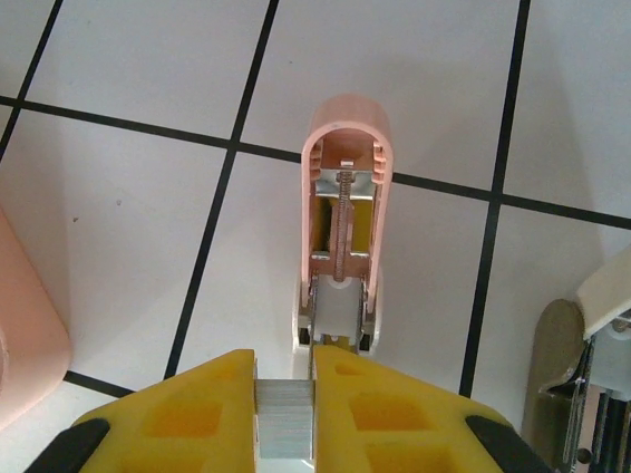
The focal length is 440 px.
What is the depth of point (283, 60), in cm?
18.1
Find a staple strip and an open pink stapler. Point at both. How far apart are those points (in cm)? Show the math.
Staple strip: pixel (285, 428), depth: about 9.1 cm
Open pink stapler: pixel (341, 216), depth: about 12.2 cm
Offset in the image plane: about 4.7 cm
Depth offset = 12.2 - 9.1 = 3.1 cm
Straight-line distance = sqrt(offset in the image plane^2 + depth offset^2) = sqrt(4.7^2 + 3.1^2) = 5.6 cm
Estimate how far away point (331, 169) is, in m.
0.112
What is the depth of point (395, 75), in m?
0.173
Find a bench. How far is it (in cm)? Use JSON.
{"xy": [141, 38], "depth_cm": 19.2}
